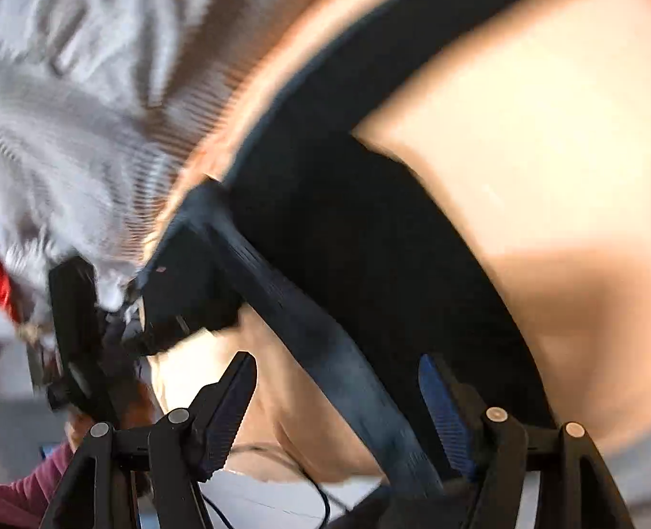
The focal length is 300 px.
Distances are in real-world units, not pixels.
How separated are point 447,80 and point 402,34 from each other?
2.75 inches

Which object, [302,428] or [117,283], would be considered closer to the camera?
[302,428]

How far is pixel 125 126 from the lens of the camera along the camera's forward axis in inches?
12.46

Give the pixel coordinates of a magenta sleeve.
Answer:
(18, 490)

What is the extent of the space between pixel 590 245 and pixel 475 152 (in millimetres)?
86

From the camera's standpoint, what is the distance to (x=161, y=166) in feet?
1.306

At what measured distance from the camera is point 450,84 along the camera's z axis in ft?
0.527

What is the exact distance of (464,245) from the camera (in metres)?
0.163

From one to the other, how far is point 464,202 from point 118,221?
1.862 feet

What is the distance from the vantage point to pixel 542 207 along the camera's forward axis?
0.126 meters

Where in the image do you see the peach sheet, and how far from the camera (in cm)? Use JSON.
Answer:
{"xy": [558, 145], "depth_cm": 11.4}

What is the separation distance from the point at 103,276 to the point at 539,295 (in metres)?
0.803

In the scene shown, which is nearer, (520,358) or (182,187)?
(520,358)

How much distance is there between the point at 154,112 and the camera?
12.46 inches

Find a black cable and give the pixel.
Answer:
[327,502]

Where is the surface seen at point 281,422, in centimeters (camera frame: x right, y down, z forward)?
(-4.8, 16.6, 27.9)

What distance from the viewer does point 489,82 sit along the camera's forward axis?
141 millimetres

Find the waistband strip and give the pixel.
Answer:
(324, 337)

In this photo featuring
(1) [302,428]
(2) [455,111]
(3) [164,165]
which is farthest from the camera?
(3) [164,165]

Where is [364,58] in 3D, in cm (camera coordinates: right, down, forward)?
(3.1, -18.1, 21.1)

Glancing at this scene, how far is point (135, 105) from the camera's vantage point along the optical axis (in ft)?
0.958
